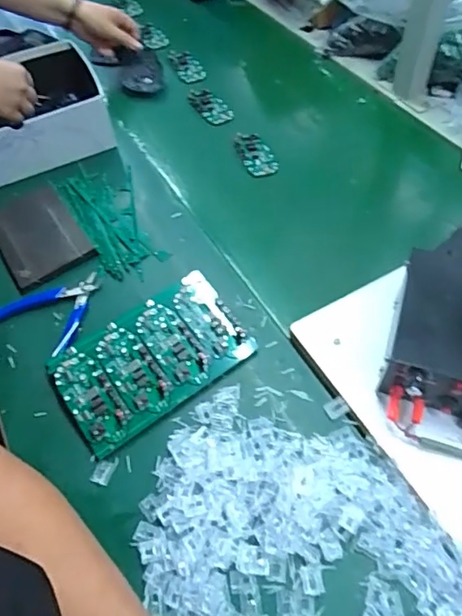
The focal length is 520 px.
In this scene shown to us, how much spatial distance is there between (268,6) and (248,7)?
4.1cm

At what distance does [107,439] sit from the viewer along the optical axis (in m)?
0.499

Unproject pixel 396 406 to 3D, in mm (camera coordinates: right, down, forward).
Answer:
(151, 89, 489)

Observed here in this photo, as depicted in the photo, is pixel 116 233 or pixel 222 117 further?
pixel 222 117

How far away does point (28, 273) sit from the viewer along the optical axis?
60.3cm

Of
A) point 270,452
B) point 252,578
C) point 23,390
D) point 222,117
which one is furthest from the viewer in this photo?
point 222,117

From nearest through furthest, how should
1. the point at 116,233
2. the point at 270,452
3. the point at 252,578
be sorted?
the point at 252,578
the point at 270,452
the point at 116,233

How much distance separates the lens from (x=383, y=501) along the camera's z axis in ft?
1.502

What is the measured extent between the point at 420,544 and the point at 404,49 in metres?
0.717

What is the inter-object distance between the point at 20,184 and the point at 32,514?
0.459 meters

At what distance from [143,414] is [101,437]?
0.043 meters

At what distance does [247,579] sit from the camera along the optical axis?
17.16 inches

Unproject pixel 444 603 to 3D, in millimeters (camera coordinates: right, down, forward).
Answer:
(161, 222, 417)

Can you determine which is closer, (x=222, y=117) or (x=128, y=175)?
(x=128, y=175)

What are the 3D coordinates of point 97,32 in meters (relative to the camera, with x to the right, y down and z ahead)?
(-0.207, -0.426, 0.766)

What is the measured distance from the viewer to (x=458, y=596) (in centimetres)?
41.7

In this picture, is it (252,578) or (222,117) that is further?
(222,117)

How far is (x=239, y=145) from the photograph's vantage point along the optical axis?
735 mm

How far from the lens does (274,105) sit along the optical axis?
843mm

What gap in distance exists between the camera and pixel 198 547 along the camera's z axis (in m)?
0.443

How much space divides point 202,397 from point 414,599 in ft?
0.787

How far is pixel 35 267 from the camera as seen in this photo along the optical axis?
0.607 metres

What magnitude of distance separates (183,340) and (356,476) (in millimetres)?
207
